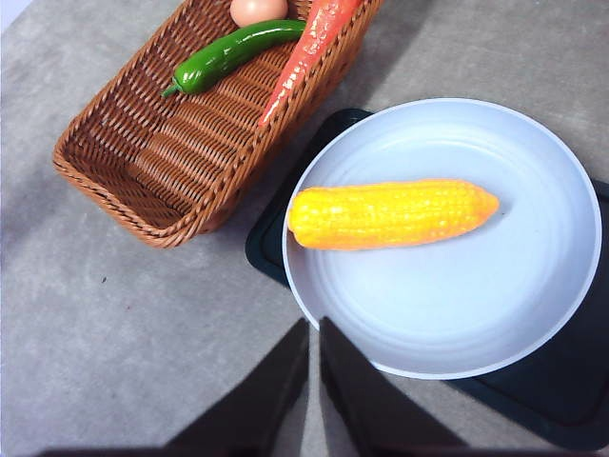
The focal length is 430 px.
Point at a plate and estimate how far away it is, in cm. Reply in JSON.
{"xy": [533, 314], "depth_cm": 25.3}
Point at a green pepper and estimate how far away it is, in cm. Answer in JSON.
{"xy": [232, 52], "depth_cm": 40.5}
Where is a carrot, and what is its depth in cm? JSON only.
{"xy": [308, 52], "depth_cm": 35.0}
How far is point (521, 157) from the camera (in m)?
0.297
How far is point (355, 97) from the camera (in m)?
0.389
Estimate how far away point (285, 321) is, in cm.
31.5
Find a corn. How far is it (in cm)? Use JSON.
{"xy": [392, 212], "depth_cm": 27.4}
